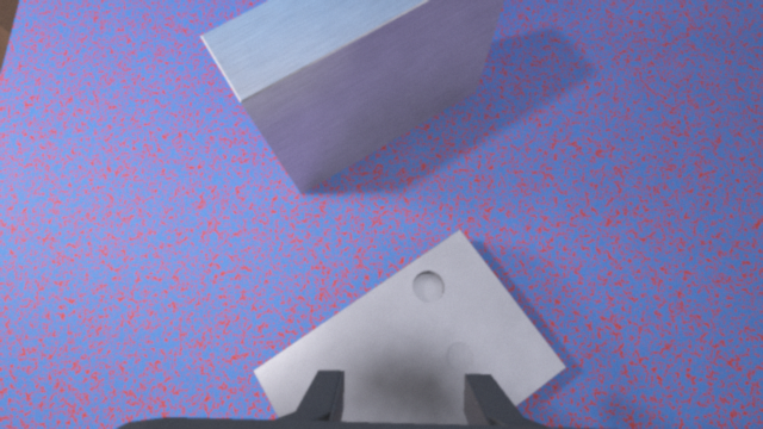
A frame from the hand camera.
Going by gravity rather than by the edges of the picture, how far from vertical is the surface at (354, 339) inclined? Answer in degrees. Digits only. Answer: 90
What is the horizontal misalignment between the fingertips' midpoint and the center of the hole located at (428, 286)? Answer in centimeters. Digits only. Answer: 5.4
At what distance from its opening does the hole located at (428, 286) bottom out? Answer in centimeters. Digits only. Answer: 1.3
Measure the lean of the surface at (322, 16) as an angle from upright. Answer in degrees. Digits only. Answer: 90
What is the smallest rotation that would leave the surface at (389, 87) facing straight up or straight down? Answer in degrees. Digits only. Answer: 90
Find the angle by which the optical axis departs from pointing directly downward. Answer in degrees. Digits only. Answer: 18
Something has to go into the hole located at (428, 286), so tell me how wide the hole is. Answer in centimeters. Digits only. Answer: 2.1
